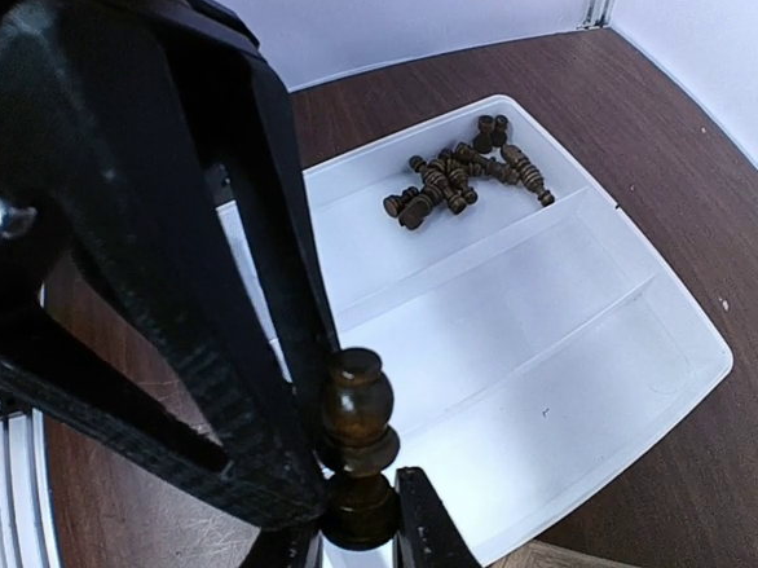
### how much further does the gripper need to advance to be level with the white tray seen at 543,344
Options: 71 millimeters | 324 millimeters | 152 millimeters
152 millimeters

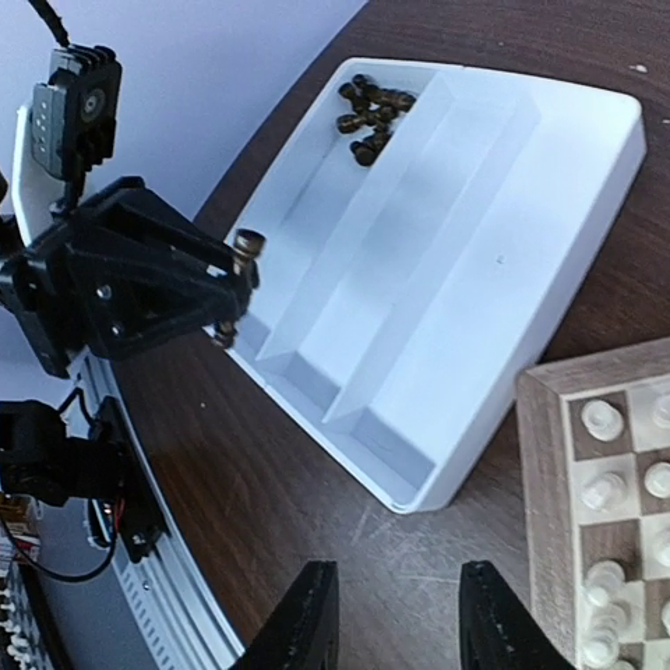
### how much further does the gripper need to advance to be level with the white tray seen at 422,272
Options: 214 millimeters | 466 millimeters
214 millimeters

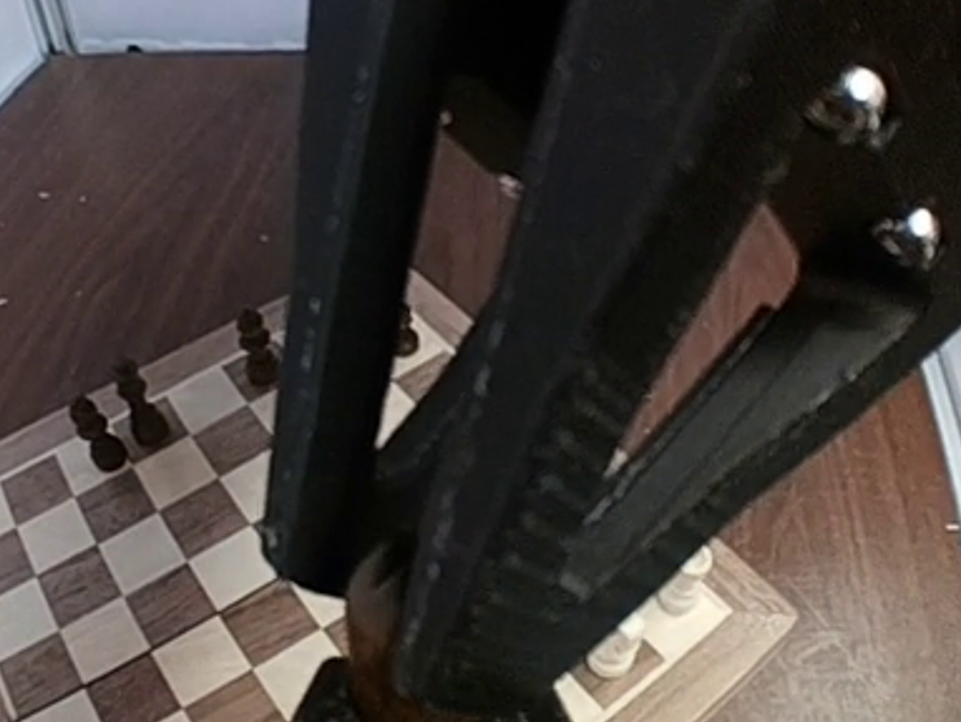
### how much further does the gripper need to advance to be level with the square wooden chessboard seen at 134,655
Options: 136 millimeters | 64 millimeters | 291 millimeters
136 millimeters

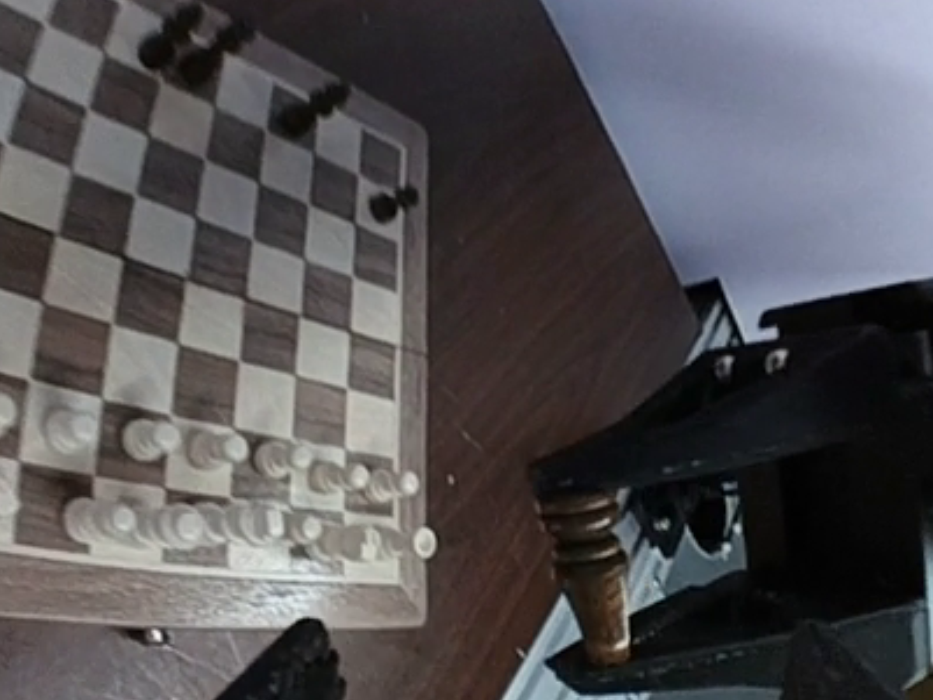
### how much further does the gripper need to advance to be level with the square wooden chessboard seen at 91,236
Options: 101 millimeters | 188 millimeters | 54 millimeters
188 millimeters

